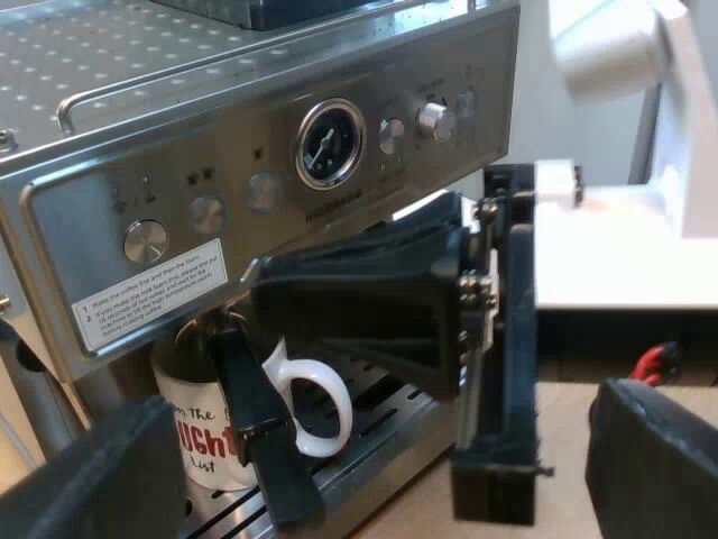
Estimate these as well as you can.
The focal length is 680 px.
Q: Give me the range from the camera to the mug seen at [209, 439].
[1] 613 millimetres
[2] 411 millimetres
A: 2
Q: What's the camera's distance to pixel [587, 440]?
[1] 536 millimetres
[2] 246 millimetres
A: 1
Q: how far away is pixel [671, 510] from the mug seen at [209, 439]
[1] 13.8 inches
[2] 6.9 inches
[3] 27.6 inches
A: 1
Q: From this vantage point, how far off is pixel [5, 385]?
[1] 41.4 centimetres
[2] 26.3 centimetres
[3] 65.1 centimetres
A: 1
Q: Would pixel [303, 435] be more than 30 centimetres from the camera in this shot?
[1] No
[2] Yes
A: 2
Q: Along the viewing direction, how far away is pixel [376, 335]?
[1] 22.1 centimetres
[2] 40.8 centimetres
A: 1
